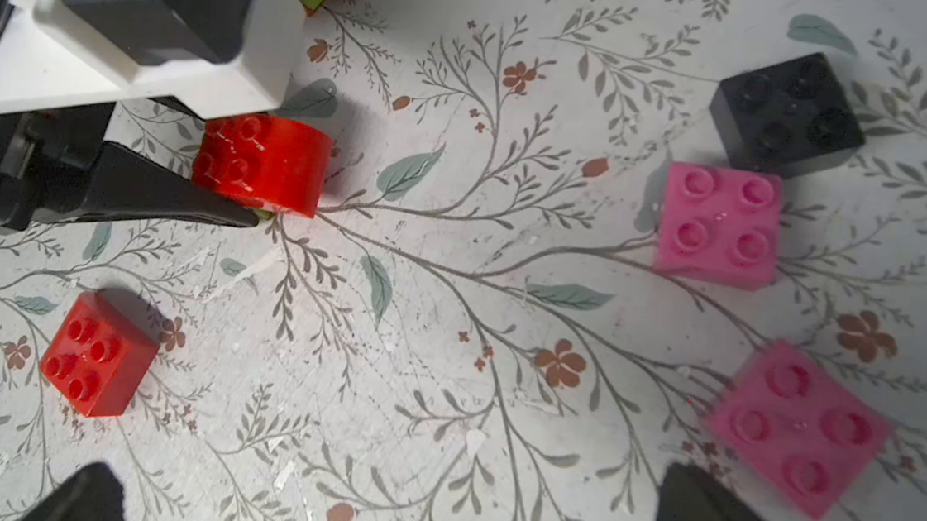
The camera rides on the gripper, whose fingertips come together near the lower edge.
am I lined up on the pink brick near (794, 423) to within 0.05 m
Write 1 for yes and 0 for no. -> 0
